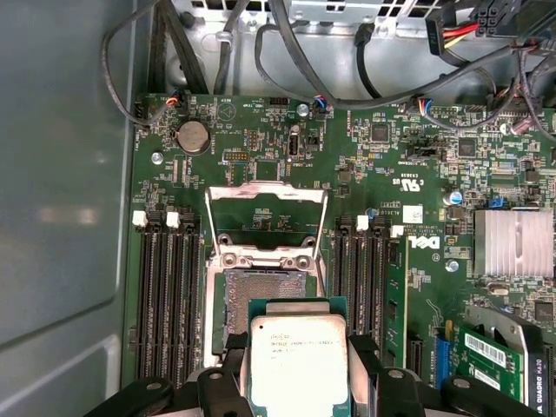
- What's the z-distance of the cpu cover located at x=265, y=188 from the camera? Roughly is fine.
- Around 22 cm.
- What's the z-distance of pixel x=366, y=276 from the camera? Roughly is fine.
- Around 22 cm.
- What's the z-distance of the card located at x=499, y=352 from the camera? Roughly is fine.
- Around 16 cm.
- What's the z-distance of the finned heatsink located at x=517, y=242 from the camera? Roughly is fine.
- Around 21 cm.
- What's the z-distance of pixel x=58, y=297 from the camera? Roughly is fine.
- Around 16 cm.
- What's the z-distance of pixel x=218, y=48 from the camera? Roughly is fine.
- Around 25 cm.
